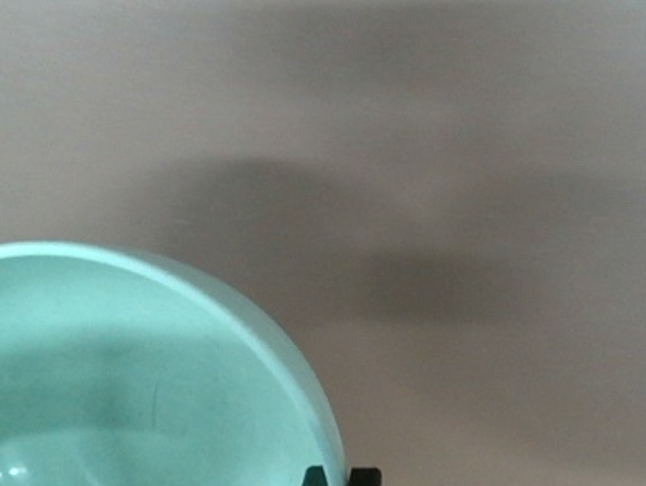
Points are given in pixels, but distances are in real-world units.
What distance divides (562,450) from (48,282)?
0.735 ft

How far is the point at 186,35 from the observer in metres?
0.27

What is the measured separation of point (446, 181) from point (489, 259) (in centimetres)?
3.7

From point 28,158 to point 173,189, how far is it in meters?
0.08

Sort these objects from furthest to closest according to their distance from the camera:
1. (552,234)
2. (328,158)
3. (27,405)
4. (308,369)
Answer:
1. (328,158)
2. (552,234)
3. (27,405)
4. (308,369)

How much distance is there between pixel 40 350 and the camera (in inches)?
7.39

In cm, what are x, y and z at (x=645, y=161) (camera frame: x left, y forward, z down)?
(-11.8, 22.4, -3.0)

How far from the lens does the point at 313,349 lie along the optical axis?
0.31m

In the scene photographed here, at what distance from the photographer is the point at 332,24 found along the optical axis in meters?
0.25

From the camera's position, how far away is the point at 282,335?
16.7 cm

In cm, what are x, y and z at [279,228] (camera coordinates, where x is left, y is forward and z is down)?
(1.9, 28.8, -0.6)

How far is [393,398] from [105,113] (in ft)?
0.60

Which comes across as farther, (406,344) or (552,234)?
(406,344)

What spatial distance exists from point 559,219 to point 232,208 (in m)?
0.14

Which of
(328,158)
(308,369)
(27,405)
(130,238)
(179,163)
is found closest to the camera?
(308,369)

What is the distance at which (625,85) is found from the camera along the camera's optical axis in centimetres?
21.8

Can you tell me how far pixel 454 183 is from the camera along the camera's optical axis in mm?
252

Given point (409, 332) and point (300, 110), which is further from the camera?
point (409, 332)

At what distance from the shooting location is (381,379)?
11.76 inches

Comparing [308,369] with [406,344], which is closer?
[308,369]

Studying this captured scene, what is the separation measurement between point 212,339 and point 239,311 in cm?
3.6

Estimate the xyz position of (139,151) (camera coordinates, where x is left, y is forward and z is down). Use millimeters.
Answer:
(81, 298, -41)

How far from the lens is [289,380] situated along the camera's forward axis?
0.485 feet
